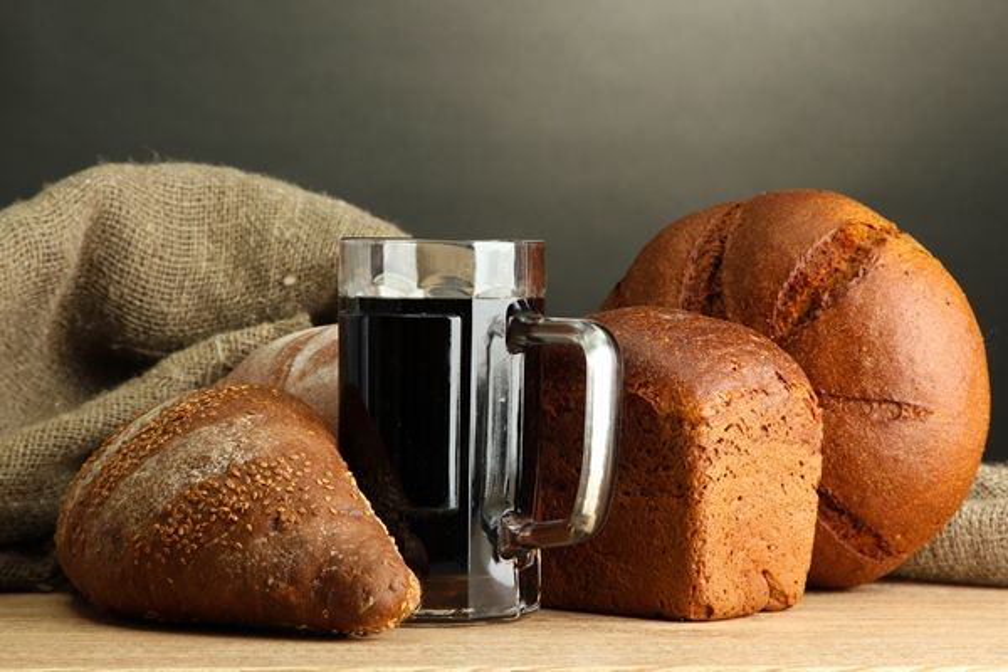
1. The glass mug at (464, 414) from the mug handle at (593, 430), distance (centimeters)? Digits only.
5.7
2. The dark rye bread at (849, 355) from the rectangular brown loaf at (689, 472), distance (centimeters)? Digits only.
10.8
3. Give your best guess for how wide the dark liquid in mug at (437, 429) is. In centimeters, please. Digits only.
8.2
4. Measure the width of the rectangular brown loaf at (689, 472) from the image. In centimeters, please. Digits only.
12.0
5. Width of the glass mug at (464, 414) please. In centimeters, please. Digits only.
11.9
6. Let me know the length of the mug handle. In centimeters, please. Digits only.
9.1
